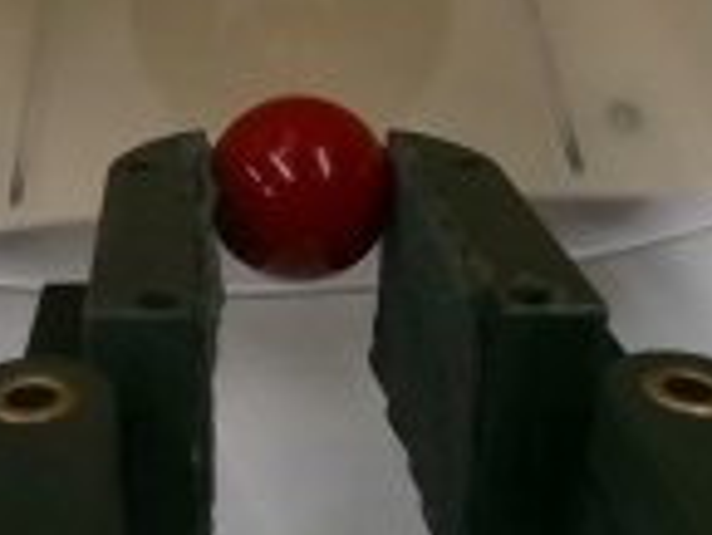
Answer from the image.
What distance separates the point at [331, 149] from the camera in m? Roughly is fine. Use a full sentence.
=> Along the camera's viewing axis, the point at [331, 149] is 0.10 meters out.
Point to a red ball knob.
=> [301, 188]
How far off is the point at [488, 277] from whoever took this picture in m? Roughly is fine. Use a full sentence.
=> The z-distance from the camera to the point at [488, 277] is 0.08 meters.
